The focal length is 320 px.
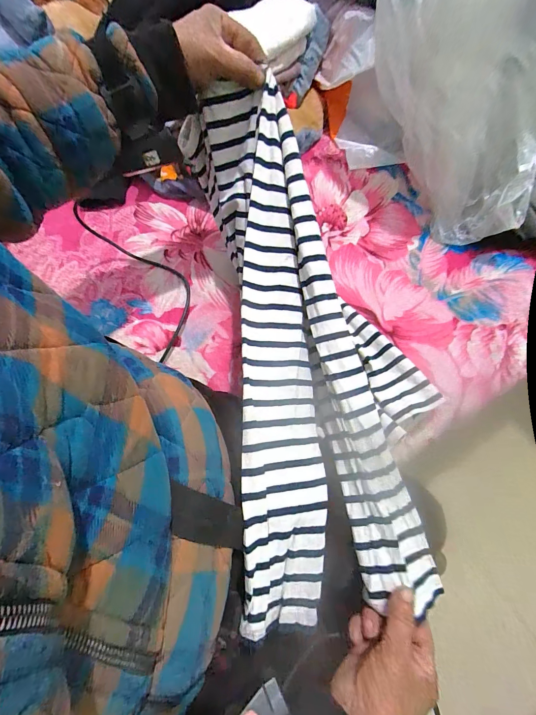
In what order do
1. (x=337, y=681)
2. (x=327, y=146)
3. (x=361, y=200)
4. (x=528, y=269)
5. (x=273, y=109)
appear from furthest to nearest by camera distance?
(x=327, y=146) → (x=361, y=200) → (x=528, y=269) → (x=273, y=109) → (x=337, y=681)

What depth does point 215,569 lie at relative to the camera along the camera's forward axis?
25.9cm

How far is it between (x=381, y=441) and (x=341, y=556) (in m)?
0.121

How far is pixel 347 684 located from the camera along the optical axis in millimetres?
263

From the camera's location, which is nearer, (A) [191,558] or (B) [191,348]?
(A) [191,558]

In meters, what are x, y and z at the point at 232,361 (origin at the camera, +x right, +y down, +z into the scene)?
(-0.051, 0.006, 0.465)

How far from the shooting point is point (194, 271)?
1.690 feet

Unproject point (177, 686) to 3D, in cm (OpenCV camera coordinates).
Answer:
(-6.0, 21.8, 21.2)

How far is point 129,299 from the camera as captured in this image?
19.63 inches

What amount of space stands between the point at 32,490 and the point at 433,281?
0.522 metres

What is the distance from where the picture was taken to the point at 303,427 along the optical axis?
34.2 cm

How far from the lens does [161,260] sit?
525 millimetres

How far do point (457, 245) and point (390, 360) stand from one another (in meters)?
0.244

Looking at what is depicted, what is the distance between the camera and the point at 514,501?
2.562 ft

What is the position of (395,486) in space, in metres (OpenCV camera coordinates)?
(0.131, 0.133, 0.331)

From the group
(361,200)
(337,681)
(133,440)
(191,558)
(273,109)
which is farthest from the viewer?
(361,200)

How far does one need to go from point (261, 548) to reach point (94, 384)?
21.6 cm

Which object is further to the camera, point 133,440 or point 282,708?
point 282,708

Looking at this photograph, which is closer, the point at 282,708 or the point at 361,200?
the point at 282,708

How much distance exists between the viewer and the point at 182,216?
564mm

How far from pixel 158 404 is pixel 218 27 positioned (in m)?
0.388

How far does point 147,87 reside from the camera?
34.3 centimetres

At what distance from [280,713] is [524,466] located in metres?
0.832
